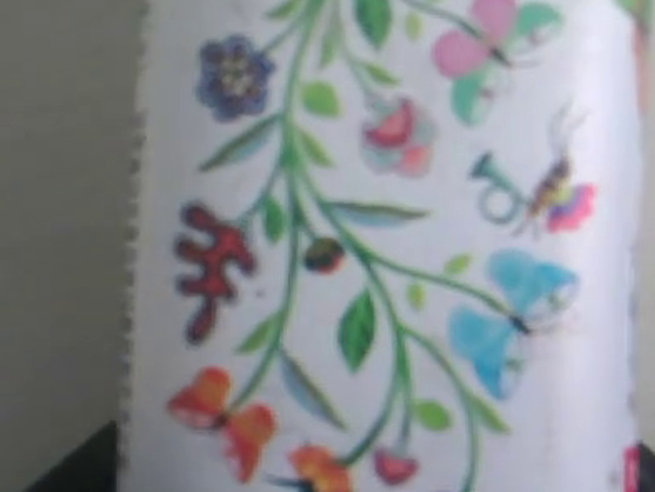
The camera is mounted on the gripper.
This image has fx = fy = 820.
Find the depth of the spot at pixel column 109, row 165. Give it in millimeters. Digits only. 144
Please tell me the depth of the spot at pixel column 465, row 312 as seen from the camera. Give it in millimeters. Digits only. 84
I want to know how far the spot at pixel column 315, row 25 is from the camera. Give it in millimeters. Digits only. 84
